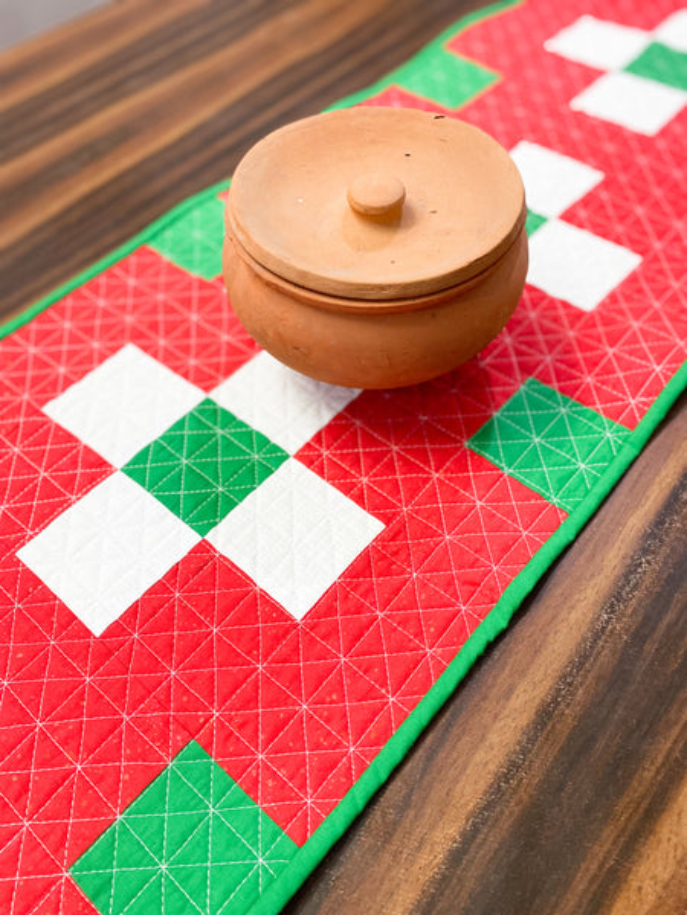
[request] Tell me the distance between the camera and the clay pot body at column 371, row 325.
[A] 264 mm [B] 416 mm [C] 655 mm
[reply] [C] 655 mm
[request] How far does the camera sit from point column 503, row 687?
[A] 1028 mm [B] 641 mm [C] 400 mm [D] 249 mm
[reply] [B] 641 mm
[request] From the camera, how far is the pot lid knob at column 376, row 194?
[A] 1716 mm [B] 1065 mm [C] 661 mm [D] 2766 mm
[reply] [C] 661 mm
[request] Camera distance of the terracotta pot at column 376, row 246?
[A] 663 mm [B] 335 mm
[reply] [A] 663 mm
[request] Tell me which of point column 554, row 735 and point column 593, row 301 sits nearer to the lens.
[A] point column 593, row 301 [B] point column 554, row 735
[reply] [B] point column 554, row 735
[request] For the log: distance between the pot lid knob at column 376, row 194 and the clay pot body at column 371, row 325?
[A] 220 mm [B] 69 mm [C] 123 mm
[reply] [B] 69 mm
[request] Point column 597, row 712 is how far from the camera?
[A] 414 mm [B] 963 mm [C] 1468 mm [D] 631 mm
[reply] [D] 631 mm
